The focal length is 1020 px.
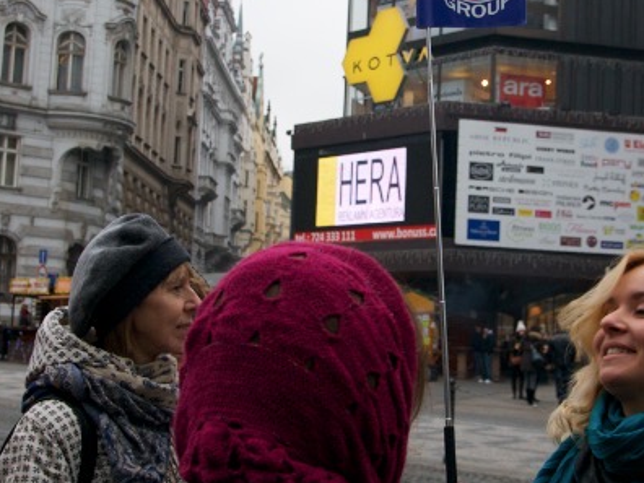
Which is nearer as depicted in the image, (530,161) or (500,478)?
(500,478)

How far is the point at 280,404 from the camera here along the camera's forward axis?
4.41 ft

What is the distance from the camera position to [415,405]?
1511 millimetres

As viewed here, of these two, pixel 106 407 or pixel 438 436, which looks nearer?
pixel 106 407

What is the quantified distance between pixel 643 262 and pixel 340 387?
4.88ft

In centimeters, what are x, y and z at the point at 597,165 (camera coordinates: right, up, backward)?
(868, 241, -3167)

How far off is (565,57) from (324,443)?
3599cm

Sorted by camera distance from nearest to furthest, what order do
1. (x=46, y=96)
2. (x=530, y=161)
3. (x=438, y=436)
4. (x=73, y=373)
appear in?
(x=73, y=373) → (x=438, y=436) → (x=530, y=161) → (x=46, y=96)

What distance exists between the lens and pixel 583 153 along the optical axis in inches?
1243

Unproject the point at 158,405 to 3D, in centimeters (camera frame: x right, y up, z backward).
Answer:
(-39, -40, -247)

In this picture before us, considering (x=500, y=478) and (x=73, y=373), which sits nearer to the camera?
(x=73, y=373)

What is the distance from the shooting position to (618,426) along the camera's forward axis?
2309mm

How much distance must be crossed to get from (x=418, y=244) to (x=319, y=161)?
536 centimetres

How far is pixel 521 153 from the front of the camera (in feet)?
103

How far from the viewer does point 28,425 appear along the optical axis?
225 cm

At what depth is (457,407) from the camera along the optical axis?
74.4ft

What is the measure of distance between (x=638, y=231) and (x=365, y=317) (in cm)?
3177

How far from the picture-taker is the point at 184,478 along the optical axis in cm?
138

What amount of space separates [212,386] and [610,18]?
122 ft

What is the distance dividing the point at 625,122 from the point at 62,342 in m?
31.6

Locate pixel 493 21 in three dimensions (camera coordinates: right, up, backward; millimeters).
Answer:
(875, 1118, -5140)

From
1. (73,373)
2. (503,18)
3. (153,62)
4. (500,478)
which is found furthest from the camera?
(153,62)

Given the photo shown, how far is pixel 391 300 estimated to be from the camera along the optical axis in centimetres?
148
